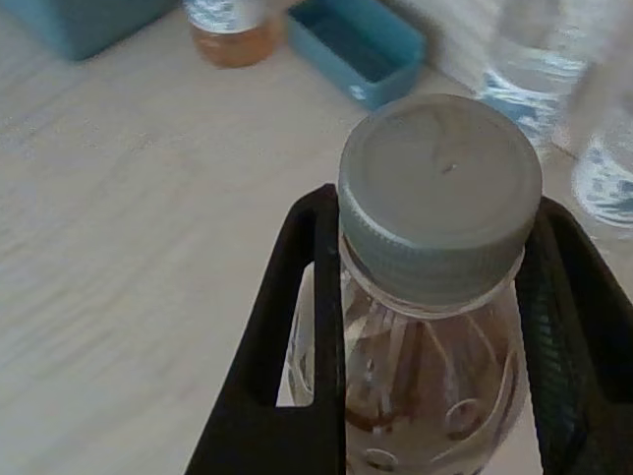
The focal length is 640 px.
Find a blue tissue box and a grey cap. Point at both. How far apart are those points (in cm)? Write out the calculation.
Blue tissue box: at (349, 34), depth: about 53.2 cm
Grey cap: at (441, 182), depth: about 11.0 cm
Gap in the image plane: about 16.6 cm
Depth gap = 53.2 - 11.0 = 42.2 cm
Straight-line distance = sqrt(gap in the image plane^2 + depth gap^2) = sqrt(16.6^2 + 42.2^2) = 45.3 cm
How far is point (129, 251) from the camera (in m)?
0.426
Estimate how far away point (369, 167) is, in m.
0.110
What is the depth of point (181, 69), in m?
0.523
